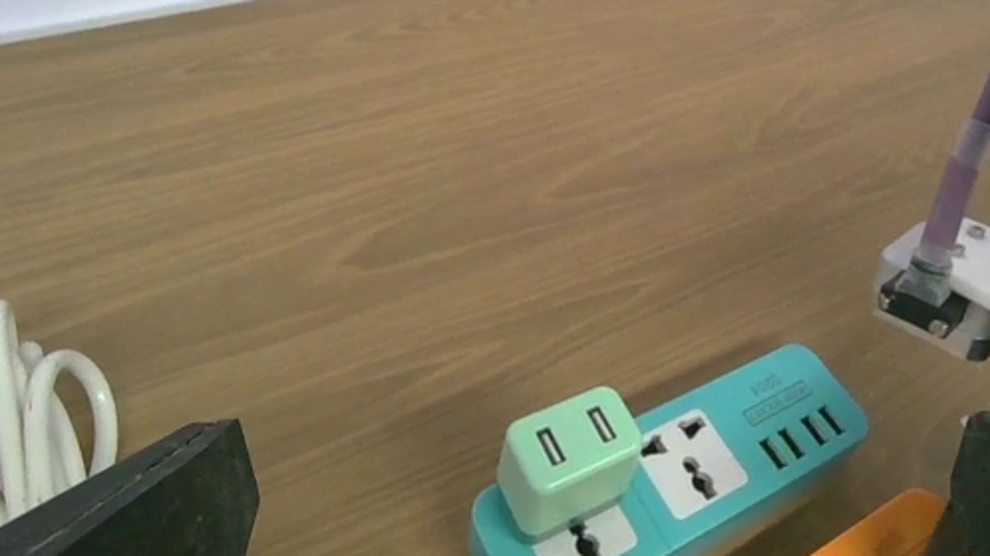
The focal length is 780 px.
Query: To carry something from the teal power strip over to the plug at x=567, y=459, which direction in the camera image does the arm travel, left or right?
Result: left
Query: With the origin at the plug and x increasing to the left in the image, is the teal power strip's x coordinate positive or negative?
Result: negative
